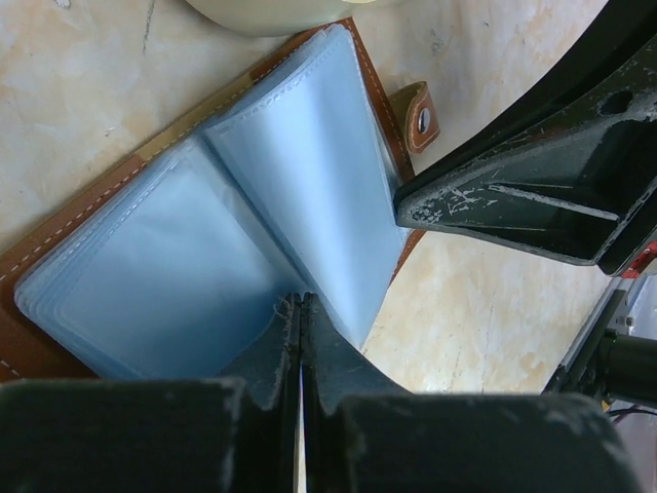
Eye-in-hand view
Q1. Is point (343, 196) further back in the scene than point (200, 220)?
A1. Yes.

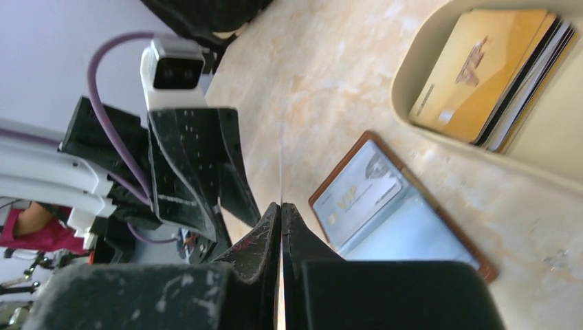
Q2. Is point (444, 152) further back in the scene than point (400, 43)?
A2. No.

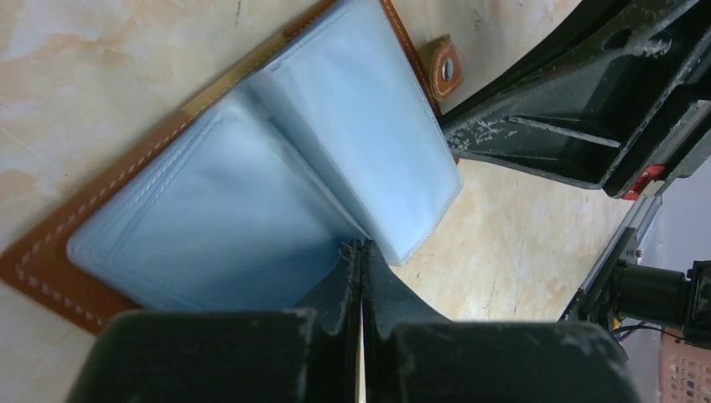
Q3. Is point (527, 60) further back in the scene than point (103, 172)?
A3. Yes.

